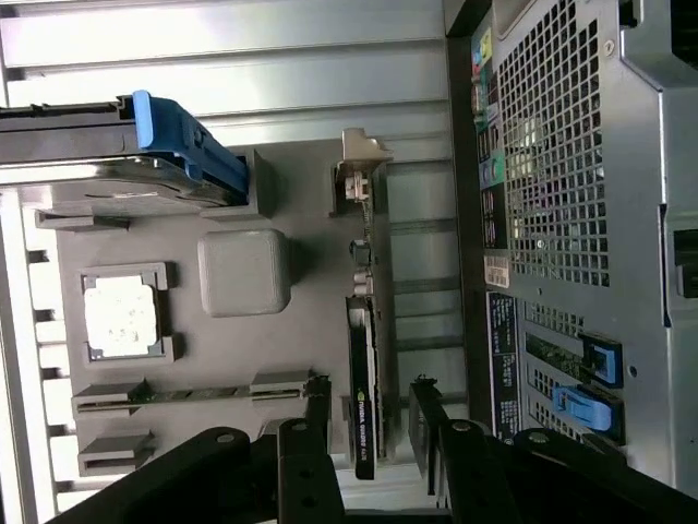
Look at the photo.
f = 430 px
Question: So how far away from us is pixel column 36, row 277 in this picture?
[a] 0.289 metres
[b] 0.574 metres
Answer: a

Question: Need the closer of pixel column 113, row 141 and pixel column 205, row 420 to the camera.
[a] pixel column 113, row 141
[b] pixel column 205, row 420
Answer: a

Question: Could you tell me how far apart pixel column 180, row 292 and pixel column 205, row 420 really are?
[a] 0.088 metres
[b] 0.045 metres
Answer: a

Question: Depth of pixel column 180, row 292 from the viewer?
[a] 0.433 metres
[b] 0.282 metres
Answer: b

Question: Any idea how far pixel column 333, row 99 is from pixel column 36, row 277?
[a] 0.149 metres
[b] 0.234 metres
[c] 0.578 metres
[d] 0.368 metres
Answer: b

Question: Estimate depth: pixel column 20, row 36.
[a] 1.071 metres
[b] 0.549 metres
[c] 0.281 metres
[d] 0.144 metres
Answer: c

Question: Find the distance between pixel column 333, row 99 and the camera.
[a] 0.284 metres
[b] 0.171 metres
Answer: a

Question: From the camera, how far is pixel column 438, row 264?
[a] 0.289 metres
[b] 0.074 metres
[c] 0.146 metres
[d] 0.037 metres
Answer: a

